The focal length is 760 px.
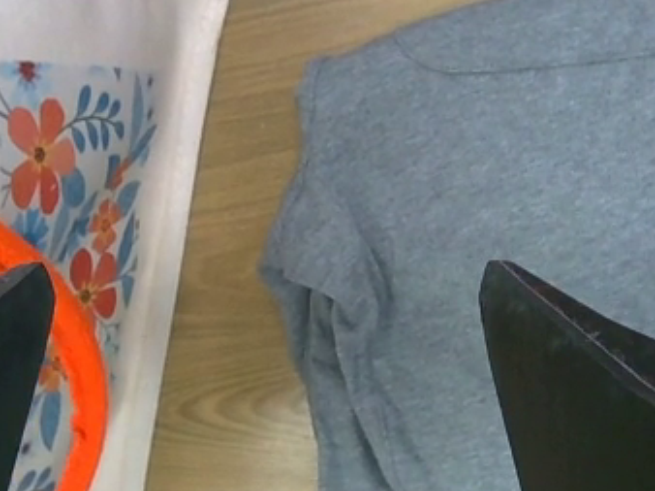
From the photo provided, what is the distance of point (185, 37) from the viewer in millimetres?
366

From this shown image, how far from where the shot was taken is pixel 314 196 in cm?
33.8

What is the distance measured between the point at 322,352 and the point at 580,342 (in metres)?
0.263

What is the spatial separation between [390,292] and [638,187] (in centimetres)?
11.2

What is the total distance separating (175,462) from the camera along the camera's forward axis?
1.340 ft

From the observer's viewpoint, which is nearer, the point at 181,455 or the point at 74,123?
the point at 74,123

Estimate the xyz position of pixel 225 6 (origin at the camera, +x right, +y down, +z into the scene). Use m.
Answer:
(-0.051, -0.120, 0.373)

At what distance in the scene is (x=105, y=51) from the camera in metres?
0.299

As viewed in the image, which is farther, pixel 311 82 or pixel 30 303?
pixel 311 82

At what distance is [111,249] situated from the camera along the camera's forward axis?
340 millimetres

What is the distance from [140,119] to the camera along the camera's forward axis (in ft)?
1.103

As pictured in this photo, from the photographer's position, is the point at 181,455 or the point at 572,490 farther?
the point at 181,455

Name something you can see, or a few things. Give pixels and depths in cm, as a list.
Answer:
- grey cloth [597,214]: 31.0 cm

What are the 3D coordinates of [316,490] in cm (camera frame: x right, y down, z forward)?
(-0.6, 12.0, 38.8)

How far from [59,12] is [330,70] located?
12.2cm

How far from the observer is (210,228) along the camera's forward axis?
39.0cm

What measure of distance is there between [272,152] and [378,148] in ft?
0.210

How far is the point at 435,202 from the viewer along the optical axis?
33.3 cm
